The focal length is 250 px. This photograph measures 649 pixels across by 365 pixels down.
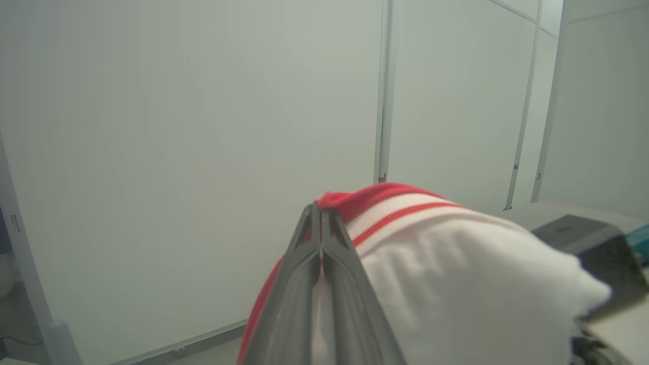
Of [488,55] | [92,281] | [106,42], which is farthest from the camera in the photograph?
[488,55]

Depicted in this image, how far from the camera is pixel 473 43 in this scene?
0.975 metres

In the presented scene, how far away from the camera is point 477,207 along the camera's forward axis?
4.336ft

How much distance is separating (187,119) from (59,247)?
0.400 m

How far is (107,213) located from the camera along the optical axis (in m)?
0.546

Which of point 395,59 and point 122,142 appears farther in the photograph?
point 395,59

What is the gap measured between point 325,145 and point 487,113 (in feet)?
2.827

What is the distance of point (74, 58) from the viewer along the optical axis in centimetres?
46.0

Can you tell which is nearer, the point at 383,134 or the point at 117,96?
the point at 117,96

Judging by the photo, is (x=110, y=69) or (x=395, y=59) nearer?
(x=110, y=69)

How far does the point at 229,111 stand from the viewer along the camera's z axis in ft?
2.077

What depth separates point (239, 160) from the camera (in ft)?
2.213

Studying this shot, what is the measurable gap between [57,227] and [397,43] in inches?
41.01

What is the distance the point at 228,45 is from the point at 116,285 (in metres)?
0.651

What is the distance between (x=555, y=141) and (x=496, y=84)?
18.02 inches

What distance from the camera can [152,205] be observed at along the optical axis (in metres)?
0.591

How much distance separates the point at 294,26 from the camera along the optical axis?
0.659 meters

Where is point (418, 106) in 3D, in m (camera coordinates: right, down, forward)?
(0.352, -0.330, 0.933)

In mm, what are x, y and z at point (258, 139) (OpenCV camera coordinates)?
(-185, -152, 688)

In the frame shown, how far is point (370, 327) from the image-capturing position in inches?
2.19

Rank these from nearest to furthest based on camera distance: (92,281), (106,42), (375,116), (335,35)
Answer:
(106,42) → (92,281) → (335,35) → (375,116)

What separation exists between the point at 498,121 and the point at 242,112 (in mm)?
1222

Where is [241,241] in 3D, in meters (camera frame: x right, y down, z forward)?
(-0.248, 0.140, 0.729)
